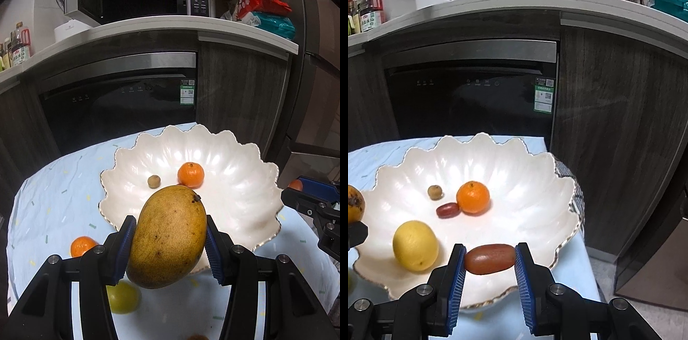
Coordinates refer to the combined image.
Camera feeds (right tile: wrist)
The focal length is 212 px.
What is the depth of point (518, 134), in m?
0.54
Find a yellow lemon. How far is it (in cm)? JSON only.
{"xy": [415, 245], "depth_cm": 20.7}
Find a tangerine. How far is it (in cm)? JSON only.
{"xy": [473, 197], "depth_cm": 28.1}
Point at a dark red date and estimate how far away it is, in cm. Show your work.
Position in the image: (448, 210)
Endpoints: (437, 214), (459, 207)
Span in pixels = √((459 − 437)² + (214 − 207)²) = 23 px
Actual span ≈ 3.3 cm
Depth = focal length × actual span / span in pixels = 212 × 3.3 / 23 = 30.4 cm
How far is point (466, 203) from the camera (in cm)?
28.3
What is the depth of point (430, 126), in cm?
67.4
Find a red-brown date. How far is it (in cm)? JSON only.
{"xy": [490, 258], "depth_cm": 11.2}
